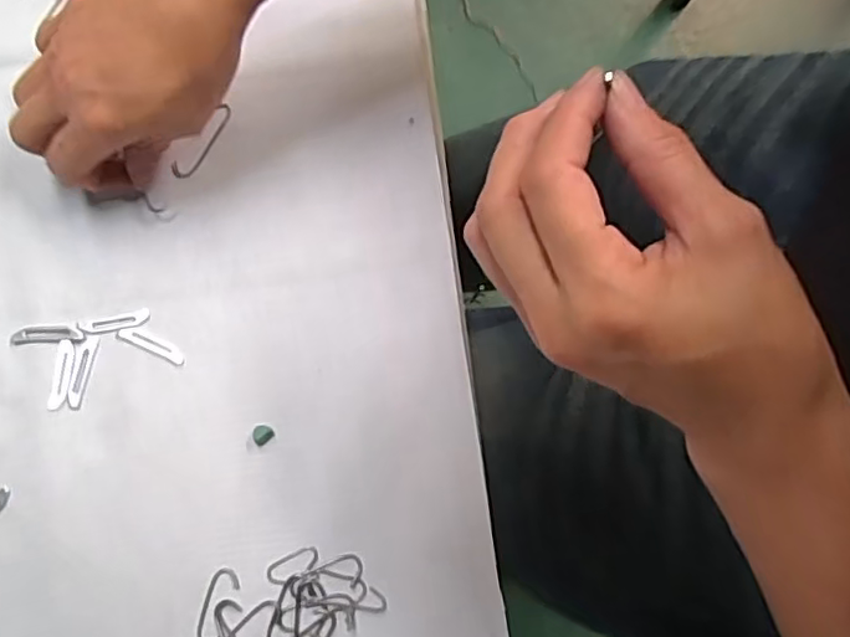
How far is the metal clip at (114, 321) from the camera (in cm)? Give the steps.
Endpoints: (80, 329), (149, 314)
Real size ≈ 3.4 cm
Apparent size = √((149 − 80)² + (329 − 314)²) = 71 px
Focal length ≈ 710 px
Distance from the camera = focal length × real size ÷ apparent size = 710 × 3.4 ÷ 71 = 34.0 cm
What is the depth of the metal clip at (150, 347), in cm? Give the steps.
Endpoints: (119, 331), (184, 362)
Real size ≈ 3.5 cm
Apparent size = √((184 − 119)² + (362 − 331)²) = 72 px
Distance from the camera = focal length × real size ÷ apparent size = 710 × 3.5 ÷ 72 = 34.5 cm
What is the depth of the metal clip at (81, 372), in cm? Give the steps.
Endpoints: (91, 335), (70, 409)
Real size ≈ 3.6 cm
Apparent size = √((91 − 70)² + (409 − 335)²) = 77 px
Distance from the camera = focal length × real size ÷ apparent size = 710 × 3.6 ÷ 77 = 33.2 cm
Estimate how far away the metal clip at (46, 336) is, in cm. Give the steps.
Endpoints: (11, 336), (81, 333)
Real size ≈ 3.3 cm
Apparent size = √((81 − 11)² + (336 − 333)²) = 70 px
Distance from the camera = focal length × real size ÷ apparent size = 710 × 3.3 ÷ 70 = 33.5 cm
